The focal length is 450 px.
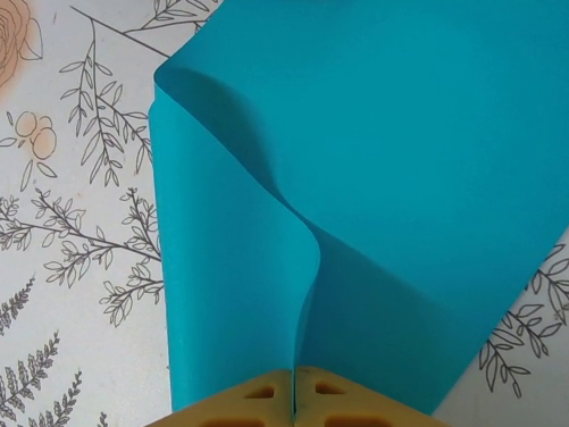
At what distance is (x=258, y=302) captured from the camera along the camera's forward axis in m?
0.100

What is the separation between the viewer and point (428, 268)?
3.52 inches

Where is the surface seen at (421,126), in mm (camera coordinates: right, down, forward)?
(29, -18, 94)

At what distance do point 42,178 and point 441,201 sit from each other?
11.0 cm

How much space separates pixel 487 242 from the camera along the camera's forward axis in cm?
8.7

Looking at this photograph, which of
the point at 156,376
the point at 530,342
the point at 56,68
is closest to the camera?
the point at 530,342

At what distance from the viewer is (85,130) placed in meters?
0.128

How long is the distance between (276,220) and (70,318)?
0.063 meters

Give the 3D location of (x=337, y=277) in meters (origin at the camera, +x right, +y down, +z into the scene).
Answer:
(0.011, 0.014, 0.095)

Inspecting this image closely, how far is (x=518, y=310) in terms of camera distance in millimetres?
84

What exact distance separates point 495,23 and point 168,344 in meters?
0.102

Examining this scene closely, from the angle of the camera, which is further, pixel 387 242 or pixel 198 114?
pixel 198 114

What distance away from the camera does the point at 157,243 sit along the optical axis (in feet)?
0.373

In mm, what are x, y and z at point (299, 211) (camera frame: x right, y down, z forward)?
(3, 0, 101)

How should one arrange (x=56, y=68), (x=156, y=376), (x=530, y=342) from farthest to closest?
(x=56, y=68) → (x=156, y=376) → (x=530, y=342)

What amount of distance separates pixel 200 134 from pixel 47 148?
0.053 m

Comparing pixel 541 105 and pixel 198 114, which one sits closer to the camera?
pixel 541 105

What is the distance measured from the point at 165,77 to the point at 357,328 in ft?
0.267

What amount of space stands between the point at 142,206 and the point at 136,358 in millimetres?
38

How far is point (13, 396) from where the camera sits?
0.120m

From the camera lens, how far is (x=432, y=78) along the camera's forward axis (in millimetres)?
95

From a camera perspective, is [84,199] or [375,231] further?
[84,199]

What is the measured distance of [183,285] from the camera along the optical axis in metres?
0.106
